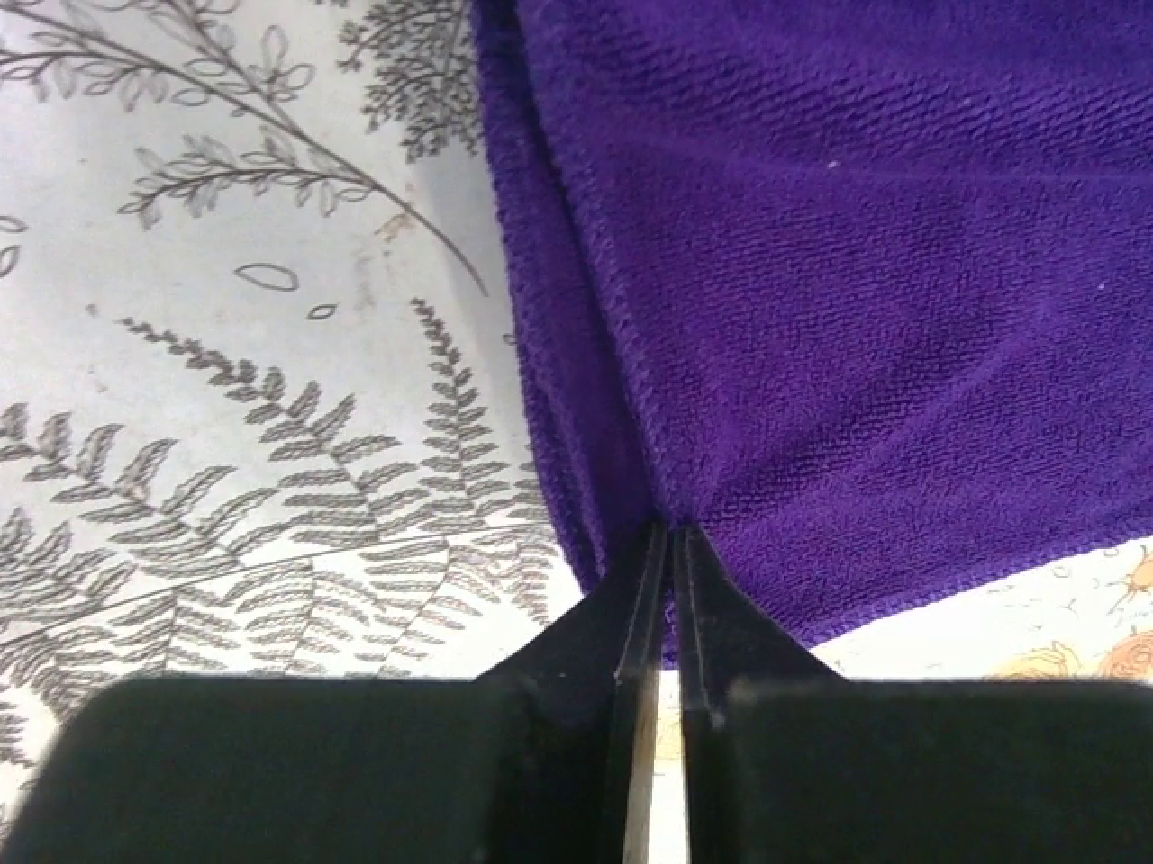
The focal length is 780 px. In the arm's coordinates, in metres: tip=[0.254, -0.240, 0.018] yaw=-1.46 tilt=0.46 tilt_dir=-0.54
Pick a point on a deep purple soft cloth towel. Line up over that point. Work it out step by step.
Deep purple soft cloth towel: pixel (979, 265)
Where the gripper would land: (650, 500)
Error right in the image ≈ 0.061 m
Error up in the image ≈ 0.049 m
Image right, in the arm's axes = (cos(yaw), sin(yaw)) = (cos(-1.46), sin(-1.46)) = (0.111, -0.994)
Image up, in the arm's axes = (-sin(yaw), cos(yaw)) = (0.994, 0.111)
Move = error right * image right + error up * image up = 0.061 * (0.111, -0.994) + 0.049 * (0.994, 0.111) = (0.055, -0.055) m
Goal = tip + move = (0.254, -0.240) + (0.055, -0.055) = (0.309, -0.295) m
Length of the move = sqrt(0.055^2 + (-0.055)^2) = 0.078 m
Lined up already (within 0.02 m)? 0.078 >= 0.02, so no
